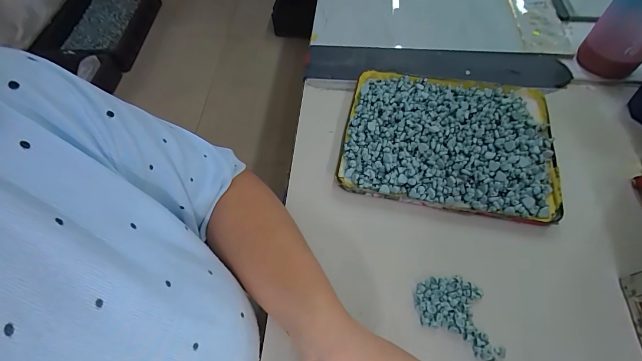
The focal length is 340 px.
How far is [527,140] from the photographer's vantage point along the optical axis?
40.7 centimetres

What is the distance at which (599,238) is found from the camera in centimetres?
35.7

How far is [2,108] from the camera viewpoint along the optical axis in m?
0.174

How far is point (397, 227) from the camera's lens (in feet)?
1.206

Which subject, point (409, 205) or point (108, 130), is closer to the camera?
point (108, 130)

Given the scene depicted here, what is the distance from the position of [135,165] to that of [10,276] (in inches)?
4.07

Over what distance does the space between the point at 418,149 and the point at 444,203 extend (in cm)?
7.5

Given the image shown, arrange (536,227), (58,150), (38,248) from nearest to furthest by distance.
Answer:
(38,248)
(58,150)
(536,227)

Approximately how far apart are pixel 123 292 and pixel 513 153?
405 millimetres

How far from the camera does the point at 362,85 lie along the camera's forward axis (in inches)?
18.64

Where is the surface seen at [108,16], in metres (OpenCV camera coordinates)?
(-1.286, -0.993, 2.052)

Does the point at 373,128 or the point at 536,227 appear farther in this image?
the point at 373,128

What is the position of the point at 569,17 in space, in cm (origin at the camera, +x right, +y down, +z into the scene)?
(42.4, -27.9, 57.9)

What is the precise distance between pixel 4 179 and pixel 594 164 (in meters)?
0.532

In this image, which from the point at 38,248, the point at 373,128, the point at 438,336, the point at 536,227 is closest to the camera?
the point at 38,248

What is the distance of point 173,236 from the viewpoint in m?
0.251

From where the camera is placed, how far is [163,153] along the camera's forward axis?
0.273 m

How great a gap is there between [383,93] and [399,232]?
0.192 meters

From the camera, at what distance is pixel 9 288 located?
154 millimetres

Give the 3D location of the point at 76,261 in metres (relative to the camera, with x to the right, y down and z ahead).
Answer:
(-0.129, 0.043, 0.179)

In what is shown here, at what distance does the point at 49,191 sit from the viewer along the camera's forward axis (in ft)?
0.598

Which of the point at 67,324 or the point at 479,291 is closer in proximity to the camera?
the point at 67,324

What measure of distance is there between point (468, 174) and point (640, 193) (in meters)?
0.203
